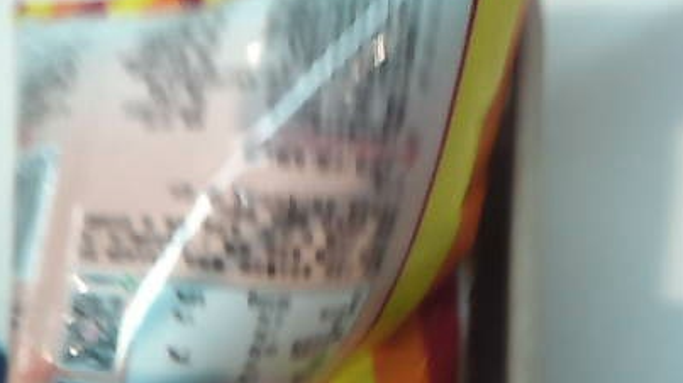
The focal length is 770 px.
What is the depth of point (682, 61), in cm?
17.4
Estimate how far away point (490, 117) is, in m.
0.139
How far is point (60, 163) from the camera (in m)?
0.142
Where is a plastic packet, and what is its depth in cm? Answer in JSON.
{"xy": [258, 127], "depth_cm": 12.5}
